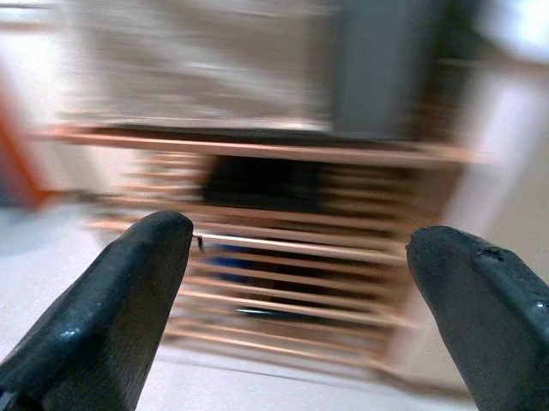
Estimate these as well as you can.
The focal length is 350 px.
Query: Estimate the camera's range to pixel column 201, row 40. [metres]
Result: 0.382
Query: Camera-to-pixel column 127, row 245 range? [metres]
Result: 0.073
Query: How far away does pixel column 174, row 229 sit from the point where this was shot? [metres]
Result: 0.089
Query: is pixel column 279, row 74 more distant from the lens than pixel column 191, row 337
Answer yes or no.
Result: No.
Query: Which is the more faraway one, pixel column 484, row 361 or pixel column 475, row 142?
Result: pixel column 475, row 142
